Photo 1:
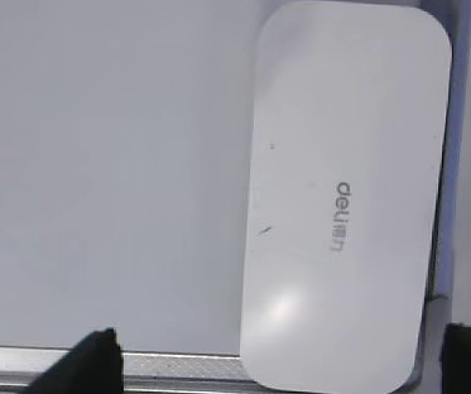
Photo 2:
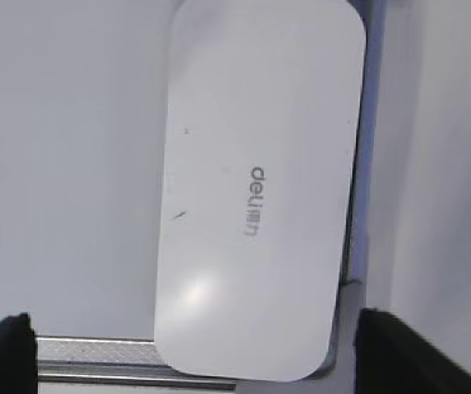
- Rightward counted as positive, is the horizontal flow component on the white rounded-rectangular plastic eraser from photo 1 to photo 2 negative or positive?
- negative
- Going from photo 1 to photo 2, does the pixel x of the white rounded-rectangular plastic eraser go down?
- yes
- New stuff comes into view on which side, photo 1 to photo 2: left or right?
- right
